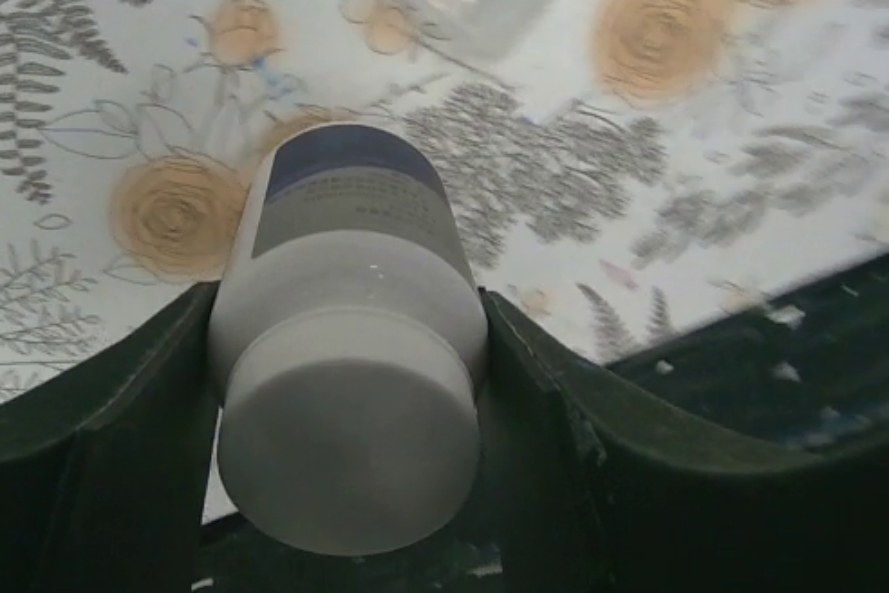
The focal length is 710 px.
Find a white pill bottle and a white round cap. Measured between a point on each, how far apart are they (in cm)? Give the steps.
White pill bottle: pixel (347, 320), depth ≈ 10.2 cm
White round cap: pixel (347, 445), depth ≈ 10.3 cm
Difference in the image plane ≈ 1.8 cm
Depth difference = 10.3 − 10.2 = 0.1 cm
Straight-line distance = √(difference in the image plane² + depth difference²) = √(1.8² + 0.1²) = 1.8 cm
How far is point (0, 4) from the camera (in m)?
0.175
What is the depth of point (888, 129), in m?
0.222
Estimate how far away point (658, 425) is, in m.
0.078
